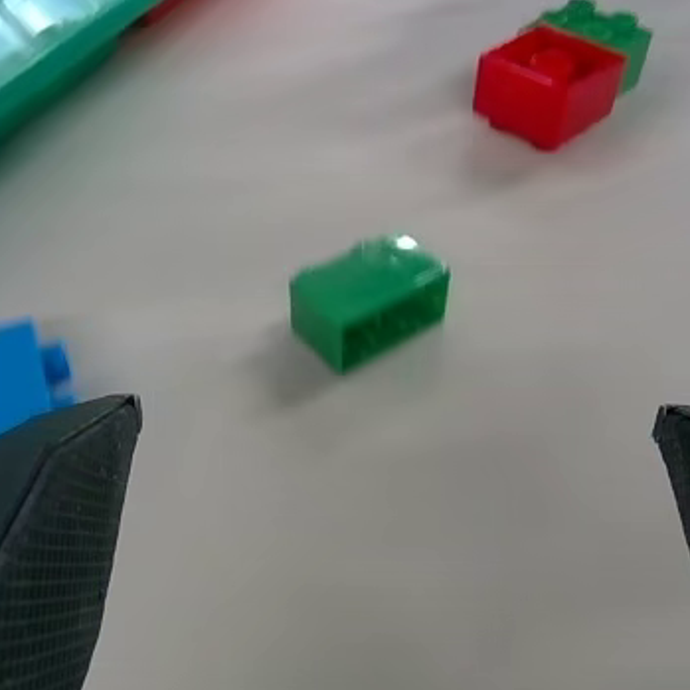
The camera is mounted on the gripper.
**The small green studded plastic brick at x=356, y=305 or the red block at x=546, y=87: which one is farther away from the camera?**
red block

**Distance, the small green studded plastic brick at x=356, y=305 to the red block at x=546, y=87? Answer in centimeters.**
11

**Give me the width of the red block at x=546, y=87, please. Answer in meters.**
0.04

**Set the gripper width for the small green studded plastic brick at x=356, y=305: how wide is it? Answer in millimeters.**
24

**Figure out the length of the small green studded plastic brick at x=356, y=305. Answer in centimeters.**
4

